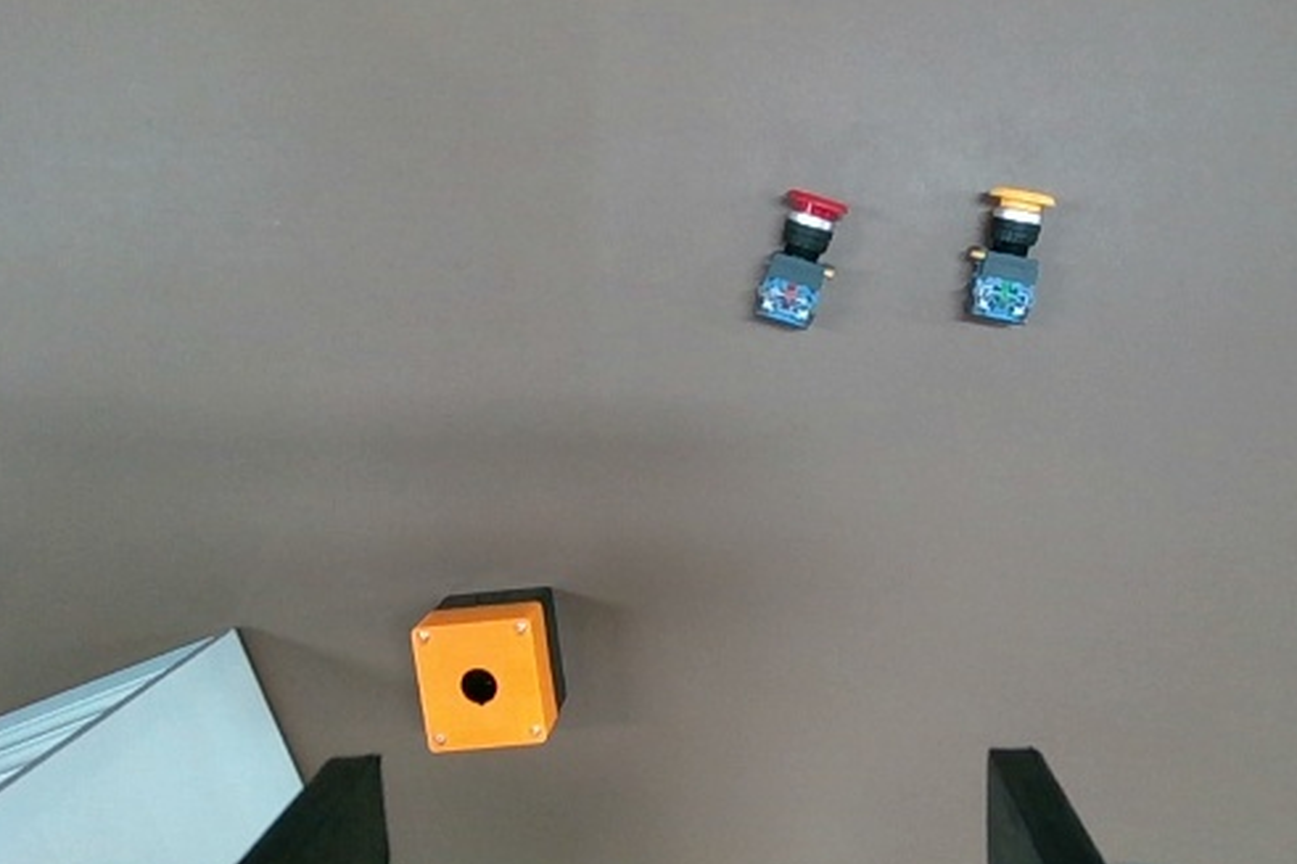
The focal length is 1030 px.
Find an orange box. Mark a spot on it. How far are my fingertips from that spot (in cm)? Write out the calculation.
Where the fingertips would meet: pixel (686, 770), depth ≈ 16.4 cm
Orange box: pixel (487, 651), depth ≈ 59.9 cm
Forward = object depth − fingertip depth = 59.9 − 16.4 = 43.5 cm
Right of the fingertips ≈ -14.6 cm
Down from the fingertips ≈ 8.9 cm
Straight-line distance = √(forward² + right² + down²) = √(43.5² + (-14.6)² + 8.9²) = 46.7 cm
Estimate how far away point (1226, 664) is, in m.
0.657
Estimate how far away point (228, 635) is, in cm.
66.0
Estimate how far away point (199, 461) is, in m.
0.653
